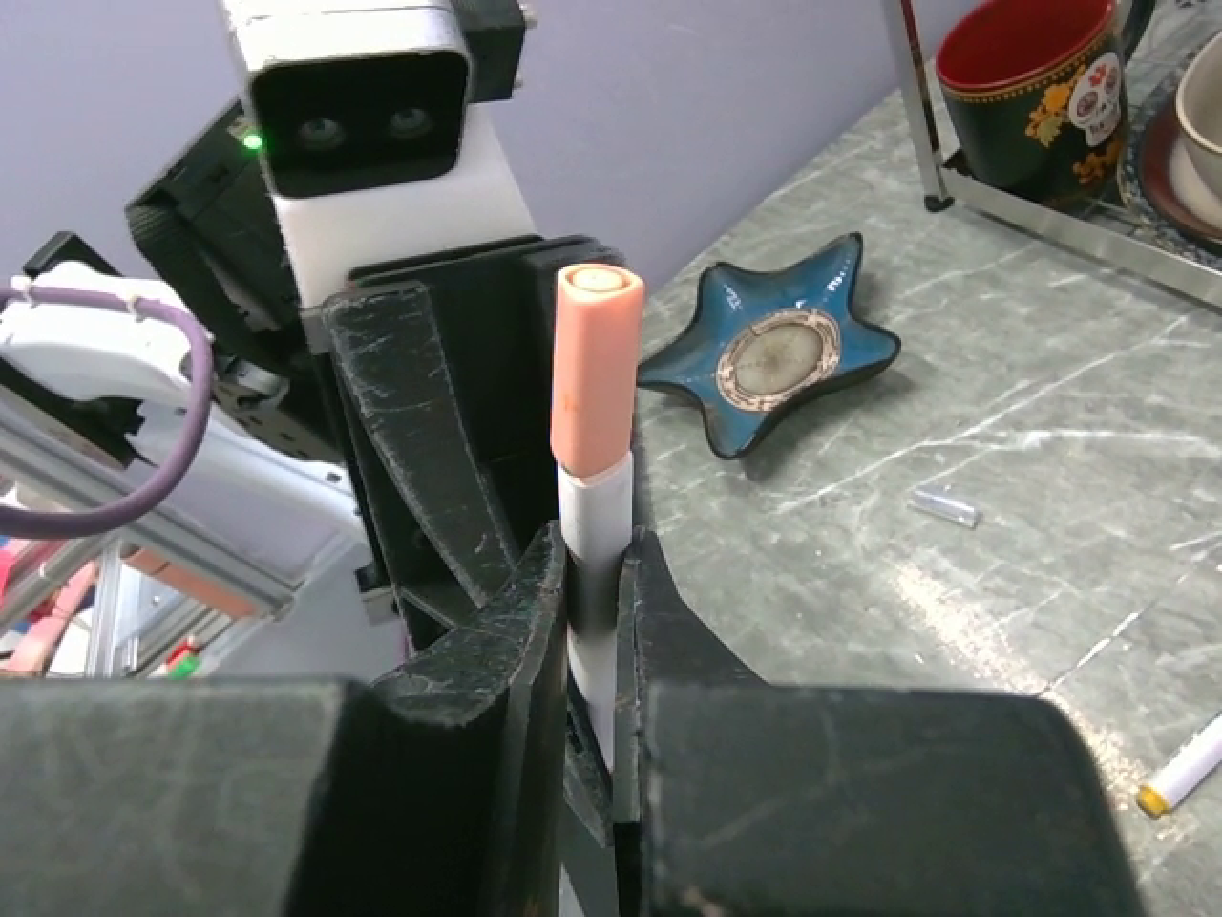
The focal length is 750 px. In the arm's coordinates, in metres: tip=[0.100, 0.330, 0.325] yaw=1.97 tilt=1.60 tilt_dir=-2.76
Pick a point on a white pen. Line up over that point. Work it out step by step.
White pen: pixel (596, 545)
Going straight down, the gripper lands at: (959, 880)
Error right in the image ≈ 0.011 m, after correcting for the viewing angle (in raw pixels, the point is left of the landing spot)
Error up in the image ≈ -0.013 m, after correcting for the viewing angle (in raw pixels, the point is above the landing spot)
Image right, in the arm's axes = (cos(yaw), sin(yaw)) = (cos(1.97), sin(1.97)) = (-0.389, 0.921)
Image up, in the arm's axes = (-sin(yaw), cos(yaw)) = (-0.921, -0.389)
Move = error right * image right + error up * image up = 0.011 * (-0.389, 0.921) + (-0.013) * (-0.921, -0.389) = (0.008, 0.015) m
Goal = tip + move = (0.100, 0.330) + (0.008, 0.015) = (0.108, 0.345) m
Length of the move = sqrt(0.008^2 + 0.015^2) = 0.017 m
Lined up to begin with (within 0.02 m)? 0.017 < 0.02, so yes
